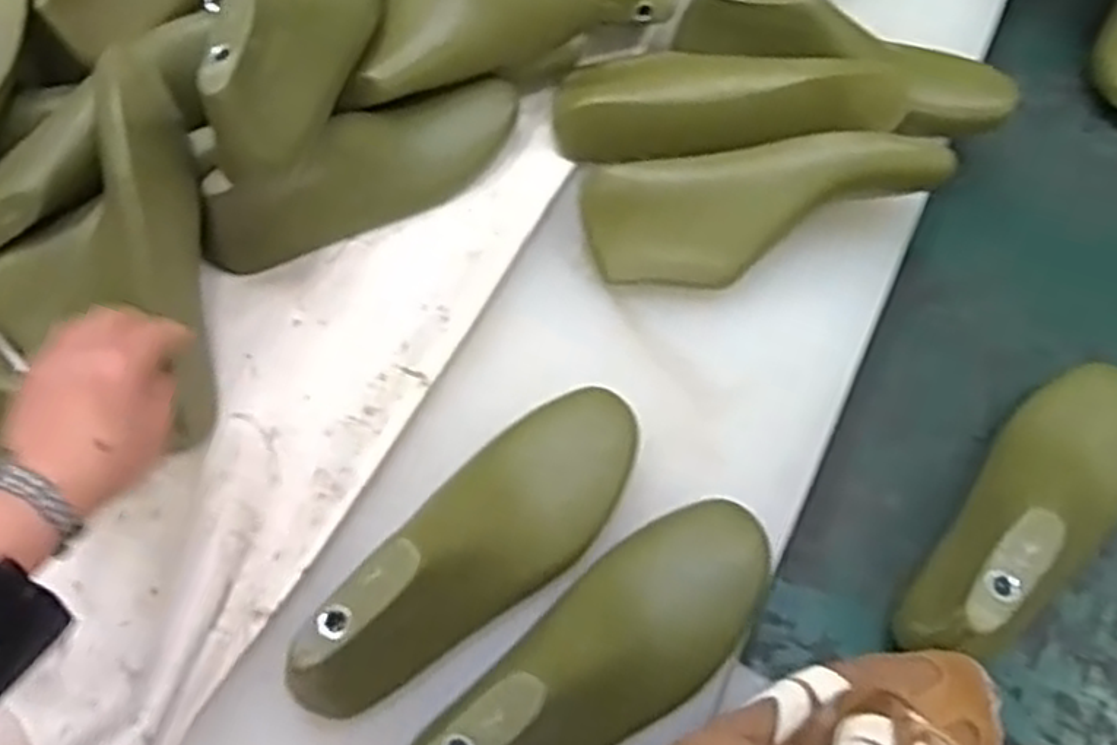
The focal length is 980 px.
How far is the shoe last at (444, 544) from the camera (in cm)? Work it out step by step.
Endpoints: (303, 707), (632, 413)
Physical size ≈ 24.1 cm
Apparent size = √((632 - 303)² + (707 - 413)²) = 441 px
Distance = focal length × physical size / apparent size = 980 × 24.1 / 441 = 53.6 cm
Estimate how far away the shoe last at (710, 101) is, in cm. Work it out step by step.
Endpoints: (552, 118), (904, 83)
Physical size ≈ 25.2 cm
Apparent size = √((904 - 552)² + (118 - 83)²) = 354 px
Distance = focal length × physical size / apparent size = 980 × 25.2 / 354 = 69.8 cm
